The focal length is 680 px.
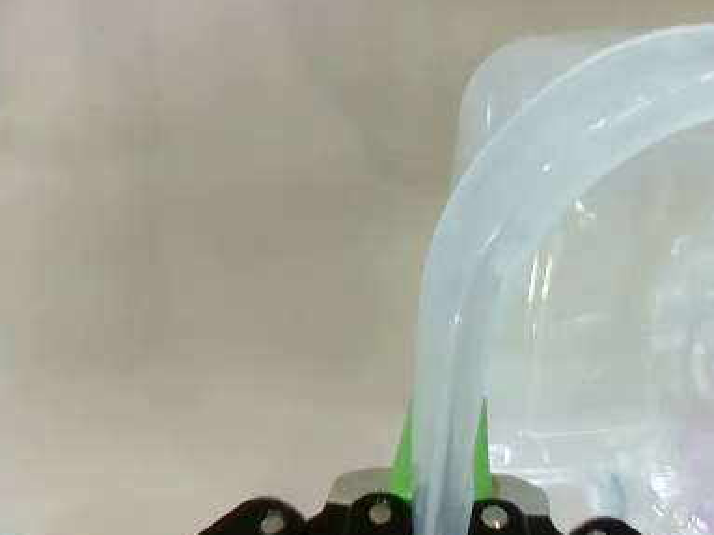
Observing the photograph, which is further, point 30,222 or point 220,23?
point 30,222

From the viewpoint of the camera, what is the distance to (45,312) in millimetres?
343

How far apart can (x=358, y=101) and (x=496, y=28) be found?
0.068m

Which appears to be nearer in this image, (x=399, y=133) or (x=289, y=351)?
(x=399, y=133)

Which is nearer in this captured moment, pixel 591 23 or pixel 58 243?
pixel 591 23

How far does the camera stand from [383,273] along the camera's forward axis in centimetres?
32.4

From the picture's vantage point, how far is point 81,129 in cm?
29.9

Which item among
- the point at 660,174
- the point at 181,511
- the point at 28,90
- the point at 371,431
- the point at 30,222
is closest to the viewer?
the point at 660,174

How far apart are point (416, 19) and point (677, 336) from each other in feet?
0.597

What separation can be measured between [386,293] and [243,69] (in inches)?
4.95

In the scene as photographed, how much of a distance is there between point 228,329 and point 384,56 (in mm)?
156

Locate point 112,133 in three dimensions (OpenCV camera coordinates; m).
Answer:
(-0.115, -0.063, 0.299)

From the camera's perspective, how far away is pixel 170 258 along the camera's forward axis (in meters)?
0.326

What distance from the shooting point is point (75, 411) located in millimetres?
371

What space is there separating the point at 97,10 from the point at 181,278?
0.446 feet

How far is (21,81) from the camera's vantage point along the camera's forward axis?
0.290 metres

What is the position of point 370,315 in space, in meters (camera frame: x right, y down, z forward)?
(0.006, 0.024, 0.334)

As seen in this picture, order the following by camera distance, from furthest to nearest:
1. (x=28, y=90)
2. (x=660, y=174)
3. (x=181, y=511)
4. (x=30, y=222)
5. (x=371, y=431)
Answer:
1. (x=181, y=511)
2. (x=371, y=431)
3. (x=30, y=222)
4. (x=28, y=90)
5. (x=660, y=174)

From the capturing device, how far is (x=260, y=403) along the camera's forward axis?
36.1 centimetres

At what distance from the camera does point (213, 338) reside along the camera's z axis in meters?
0.344

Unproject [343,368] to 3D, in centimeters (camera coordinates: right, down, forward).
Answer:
(-0.7, 5.2, 34.8)

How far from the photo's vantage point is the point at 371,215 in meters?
0.312

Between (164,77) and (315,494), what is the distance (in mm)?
250
